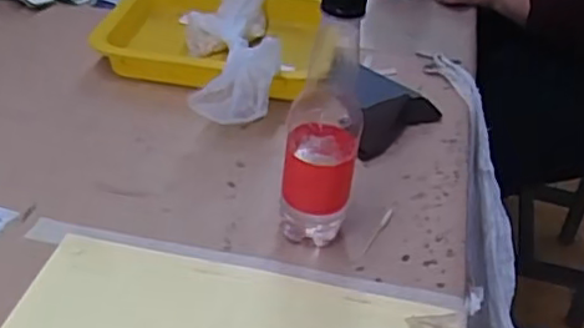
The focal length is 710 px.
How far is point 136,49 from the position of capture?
28.62 inches

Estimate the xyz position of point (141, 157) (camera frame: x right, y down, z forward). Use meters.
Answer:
(-0.135, -0.006, 0.650)

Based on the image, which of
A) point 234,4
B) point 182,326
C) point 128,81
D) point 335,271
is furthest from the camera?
point 234,4

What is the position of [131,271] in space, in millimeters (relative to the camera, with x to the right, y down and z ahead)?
(-120, 80, 551)

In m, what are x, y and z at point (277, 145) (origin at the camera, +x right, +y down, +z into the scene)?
(-0.014, -0.018, 0.678)

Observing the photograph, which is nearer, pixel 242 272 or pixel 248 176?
pixel 242 272

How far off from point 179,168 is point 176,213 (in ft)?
0.17

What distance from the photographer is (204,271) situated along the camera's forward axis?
556mm

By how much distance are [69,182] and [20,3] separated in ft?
1.11

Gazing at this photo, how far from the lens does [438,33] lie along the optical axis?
0.98 m

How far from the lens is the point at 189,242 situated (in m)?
0.58

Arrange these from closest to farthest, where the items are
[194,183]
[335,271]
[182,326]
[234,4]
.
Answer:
1. [182,326]
2. [335,271]
3. [194,183]
4. [234,4]

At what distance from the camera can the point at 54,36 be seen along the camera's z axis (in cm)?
80.4

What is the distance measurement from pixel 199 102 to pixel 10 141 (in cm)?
17.0

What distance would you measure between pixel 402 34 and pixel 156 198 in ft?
1.56

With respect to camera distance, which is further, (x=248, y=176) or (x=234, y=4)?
(x=234, y=4)

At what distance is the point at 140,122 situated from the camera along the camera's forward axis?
0.69 meters

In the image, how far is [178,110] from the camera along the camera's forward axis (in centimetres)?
72.0

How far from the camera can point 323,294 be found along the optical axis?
54.6cm

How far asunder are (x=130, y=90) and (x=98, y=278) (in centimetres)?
25.6

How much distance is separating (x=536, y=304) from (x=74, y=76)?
3.816 feet

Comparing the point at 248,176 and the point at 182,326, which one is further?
the point at 248,176

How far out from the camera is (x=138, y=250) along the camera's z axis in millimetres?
569
